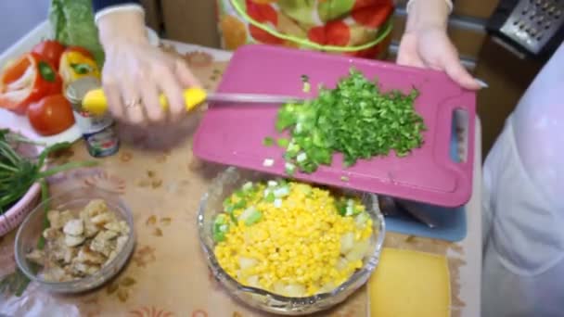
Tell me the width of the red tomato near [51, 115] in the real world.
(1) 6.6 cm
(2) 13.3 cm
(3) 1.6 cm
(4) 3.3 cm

1

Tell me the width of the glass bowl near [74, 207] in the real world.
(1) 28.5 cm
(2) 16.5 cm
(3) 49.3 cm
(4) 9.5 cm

2

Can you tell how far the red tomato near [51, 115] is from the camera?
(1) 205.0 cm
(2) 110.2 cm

2

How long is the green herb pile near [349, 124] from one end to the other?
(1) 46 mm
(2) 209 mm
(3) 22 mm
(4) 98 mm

2

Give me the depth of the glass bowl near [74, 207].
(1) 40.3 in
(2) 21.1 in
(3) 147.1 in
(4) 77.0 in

1

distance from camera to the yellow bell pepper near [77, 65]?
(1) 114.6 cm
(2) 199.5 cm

1

